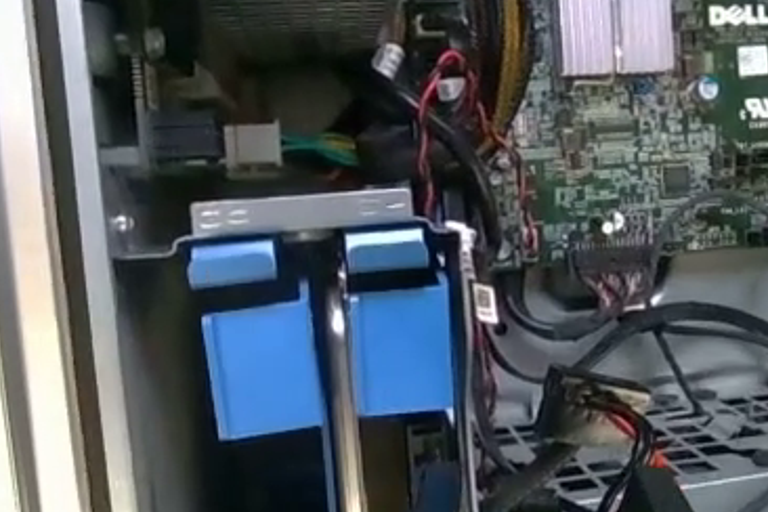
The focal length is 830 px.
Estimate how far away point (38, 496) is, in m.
0.32
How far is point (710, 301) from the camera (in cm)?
34.7
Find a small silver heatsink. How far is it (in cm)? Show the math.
Location: (615, 3)
Edges: (555, 21), (672, 16)
Size in pixels = √((672 − 555)² + (21 − 16)²) = 117 px
Actual size ≈ 4.6 cm
Depth = focal length × actual size / size in pixels = 830 × 4.6 / 117 = 32.6 cm
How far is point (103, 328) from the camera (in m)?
0.15
